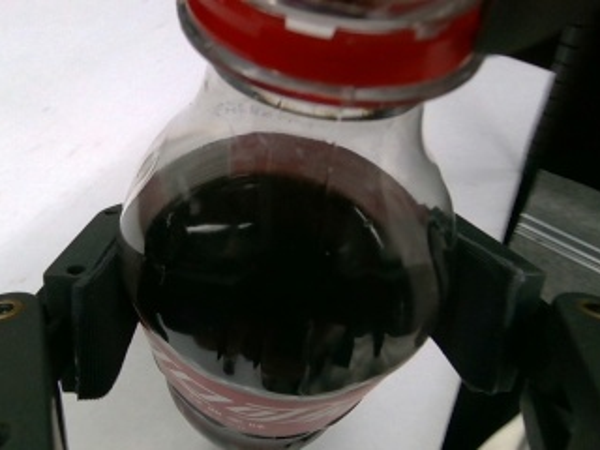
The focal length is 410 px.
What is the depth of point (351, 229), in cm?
6.6
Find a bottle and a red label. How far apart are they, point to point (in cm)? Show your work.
Bottle: pixel (285, 242), depth ≈ 6.6 cm
Red label: pixel (259, 413), depth ≈ 8.2 cm
Gap in the image plane ≈ 3.6 cm
Depth gap = 8.2 − 6.6 = 1.6 cm
Distance = √(gap in the image plane² + depth gap²) = √(3.6² + 1.6²) = 3.9 cm
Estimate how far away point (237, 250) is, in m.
0.067
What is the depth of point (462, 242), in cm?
8.7
